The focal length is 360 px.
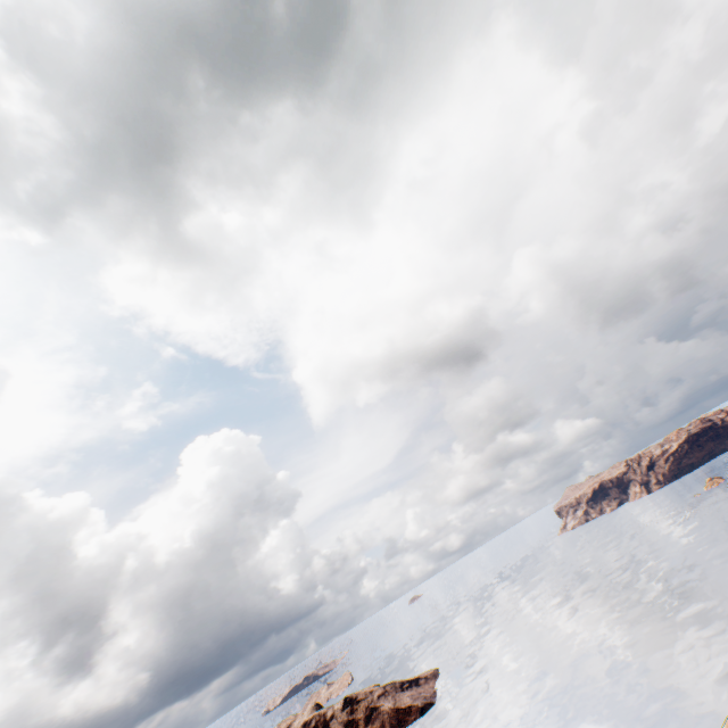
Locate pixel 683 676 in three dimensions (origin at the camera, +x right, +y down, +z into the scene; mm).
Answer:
(40568, 39701, 46281)

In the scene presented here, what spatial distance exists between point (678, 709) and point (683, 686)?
403cm

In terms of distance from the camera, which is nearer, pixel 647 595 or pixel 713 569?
pixel 713 569

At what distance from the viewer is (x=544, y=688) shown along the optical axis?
205ft

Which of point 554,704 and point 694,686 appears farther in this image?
point 554,704

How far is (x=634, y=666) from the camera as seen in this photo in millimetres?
53875

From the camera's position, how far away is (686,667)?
47.4 meters

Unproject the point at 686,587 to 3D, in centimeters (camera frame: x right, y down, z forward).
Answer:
(5858, 4060, 6612)

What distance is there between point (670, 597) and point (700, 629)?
1538 cm

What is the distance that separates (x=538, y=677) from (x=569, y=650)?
830 cm

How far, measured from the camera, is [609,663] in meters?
58.2

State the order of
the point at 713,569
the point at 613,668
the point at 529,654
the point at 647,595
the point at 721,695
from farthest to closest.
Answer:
the point at 529,654
the point at 647,595
the point at 713,569
the point at 613,668
the point at 721,695

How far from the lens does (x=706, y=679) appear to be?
1711 inches

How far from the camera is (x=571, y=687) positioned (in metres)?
58.0

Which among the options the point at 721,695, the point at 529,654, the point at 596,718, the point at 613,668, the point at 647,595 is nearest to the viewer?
the point at 721,695

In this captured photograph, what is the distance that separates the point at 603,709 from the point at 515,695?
21.8m

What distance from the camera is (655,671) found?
50.0 metres

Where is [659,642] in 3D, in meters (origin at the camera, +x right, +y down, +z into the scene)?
(45.24, 42.62, 55.78)

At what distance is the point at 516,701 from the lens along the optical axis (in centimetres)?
6372

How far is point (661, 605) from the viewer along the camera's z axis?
2574 inches

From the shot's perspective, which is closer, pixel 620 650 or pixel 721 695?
pixel 721 695

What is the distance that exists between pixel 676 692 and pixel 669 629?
1625 centimetres

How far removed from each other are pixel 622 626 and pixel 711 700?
2956 centimetres
